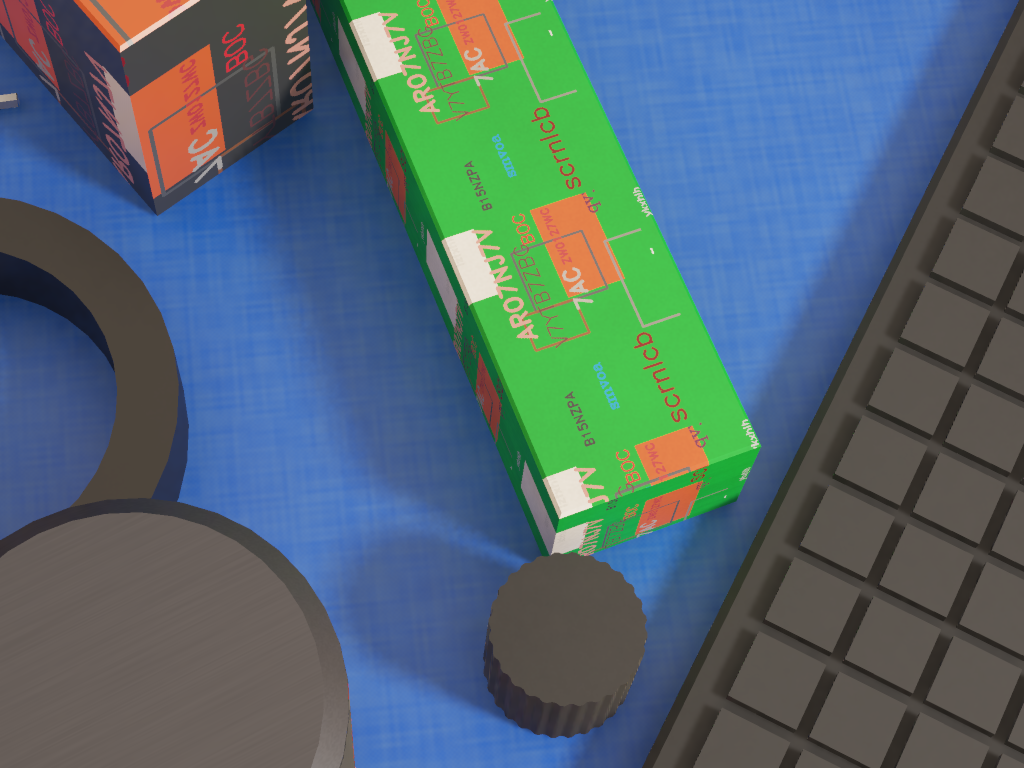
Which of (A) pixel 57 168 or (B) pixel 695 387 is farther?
(A) pixel 57 168

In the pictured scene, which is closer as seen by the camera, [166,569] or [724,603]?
[166,569]

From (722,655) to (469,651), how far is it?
0.056 meters

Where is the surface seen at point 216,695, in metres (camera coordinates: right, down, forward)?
(-0.048, 0.051, 0.338)

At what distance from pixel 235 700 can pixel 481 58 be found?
18.9 cm

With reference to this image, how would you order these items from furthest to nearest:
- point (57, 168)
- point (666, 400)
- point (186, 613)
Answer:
1. point (57, 168)
2. point (666, 400)
3. point (186, 613)

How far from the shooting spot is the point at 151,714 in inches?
13.23

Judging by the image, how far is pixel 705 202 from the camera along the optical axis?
1.650 ft

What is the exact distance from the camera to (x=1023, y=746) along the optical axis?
0.437 metres

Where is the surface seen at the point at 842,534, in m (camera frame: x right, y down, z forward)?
(0.073, 0.033, 0.453)

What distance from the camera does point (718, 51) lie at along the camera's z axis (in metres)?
0.520

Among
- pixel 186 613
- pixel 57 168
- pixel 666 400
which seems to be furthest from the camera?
pixel 57 168

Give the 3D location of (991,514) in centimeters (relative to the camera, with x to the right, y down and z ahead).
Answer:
(10.6, 2.9, 45.7)

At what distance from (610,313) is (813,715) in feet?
0.317

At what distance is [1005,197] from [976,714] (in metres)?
0.126

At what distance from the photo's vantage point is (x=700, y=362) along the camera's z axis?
44.6 cm

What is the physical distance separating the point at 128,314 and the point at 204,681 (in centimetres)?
13.9

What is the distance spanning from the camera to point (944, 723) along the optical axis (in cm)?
44.1

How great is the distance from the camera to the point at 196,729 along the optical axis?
1.100 ft

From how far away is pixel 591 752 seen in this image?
0.449 metres

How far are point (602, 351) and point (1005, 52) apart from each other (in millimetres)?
141

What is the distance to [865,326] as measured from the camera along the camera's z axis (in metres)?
0.477
